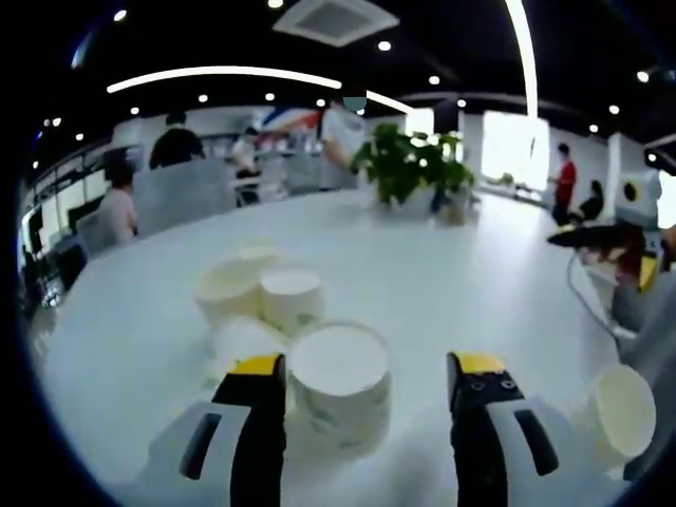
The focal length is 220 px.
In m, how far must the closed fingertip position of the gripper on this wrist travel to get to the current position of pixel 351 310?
0.148

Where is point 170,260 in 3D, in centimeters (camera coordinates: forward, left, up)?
(38.3, 44.5, -0.1)

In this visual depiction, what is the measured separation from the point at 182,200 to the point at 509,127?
5.565 metres

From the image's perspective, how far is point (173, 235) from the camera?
22.02 inches

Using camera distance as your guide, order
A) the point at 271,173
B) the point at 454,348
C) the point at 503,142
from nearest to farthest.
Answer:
the point at 454,348
the point at 271,173
the point at 503,142

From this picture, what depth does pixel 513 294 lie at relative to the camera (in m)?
0.297

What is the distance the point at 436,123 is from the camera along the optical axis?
186.1 centimetres

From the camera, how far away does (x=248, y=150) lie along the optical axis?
10.348ft

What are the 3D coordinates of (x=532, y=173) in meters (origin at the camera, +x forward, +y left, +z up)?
(3.509, -3.641, 1.831)

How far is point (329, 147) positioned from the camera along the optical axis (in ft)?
4.196

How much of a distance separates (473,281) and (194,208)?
0.983m

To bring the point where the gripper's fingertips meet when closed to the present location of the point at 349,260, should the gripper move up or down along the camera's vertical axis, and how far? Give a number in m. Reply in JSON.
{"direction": "up", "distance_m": 0.050}

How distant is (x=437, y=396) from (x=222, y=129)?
519.9 centimetres

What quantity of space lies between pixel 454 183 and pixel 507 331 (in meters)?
0.512

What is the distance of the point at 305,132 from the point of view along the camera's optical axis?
14.471 ft

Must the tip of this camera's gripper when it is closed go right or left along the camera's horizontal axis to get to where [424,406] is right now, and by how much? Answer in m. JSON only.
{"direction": "right", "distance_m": 0.053}

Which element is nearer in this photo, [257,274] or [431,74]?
[257,274]

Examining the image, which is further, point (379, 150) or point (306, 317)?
point (379, 150)

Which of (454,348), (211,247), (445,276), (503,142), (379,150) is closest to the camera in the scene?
(454,348)

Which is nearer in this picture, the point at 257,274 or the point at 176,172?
the point at 257,274

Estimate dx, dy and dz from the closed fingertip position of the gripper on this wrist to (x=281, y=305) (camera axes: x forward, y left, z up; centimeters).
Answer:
(2.8, 5.5, 1.8)

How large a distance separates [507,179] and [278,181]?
146.60 inches

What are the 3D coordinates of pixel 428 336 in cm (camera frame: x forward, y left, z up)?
(22.9, -7.3, -8.4)

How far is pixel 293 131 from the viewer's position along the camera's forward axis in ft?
14.646

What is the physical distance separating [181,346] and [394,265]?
345 millimetres

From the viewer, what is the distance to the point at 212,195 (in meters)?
0.776

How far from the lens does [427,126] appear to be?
481.9 cm
